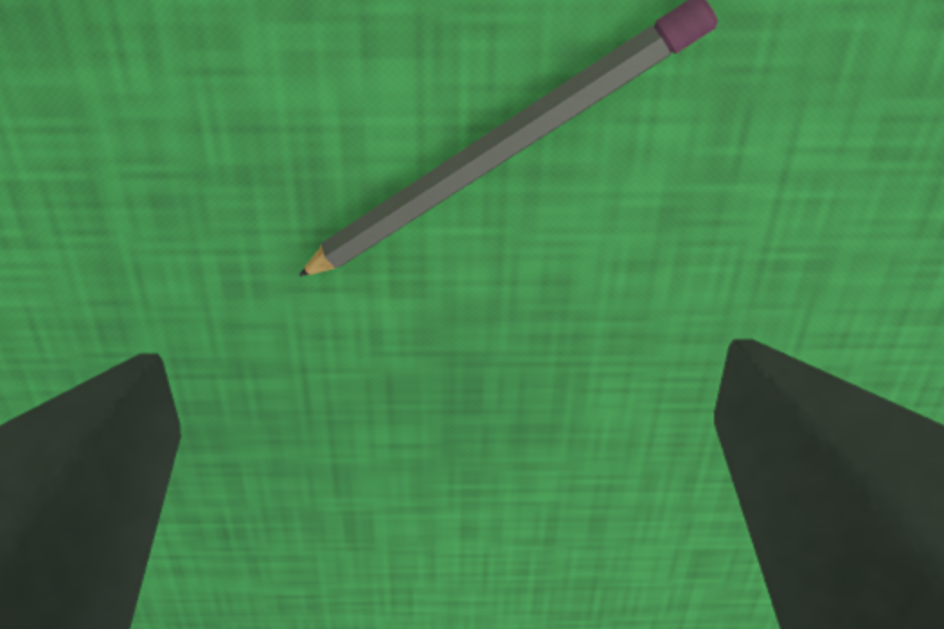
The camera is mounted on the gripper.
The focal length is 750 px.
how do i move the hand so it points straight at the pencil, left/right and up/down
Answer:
17mm to the right and 5mm up.
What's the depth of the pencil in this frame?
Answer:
About 155mm.
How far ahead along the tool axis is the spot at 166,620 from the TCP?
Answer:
About 75mm.
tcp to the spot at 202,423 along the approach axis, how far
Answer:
About 75mm.
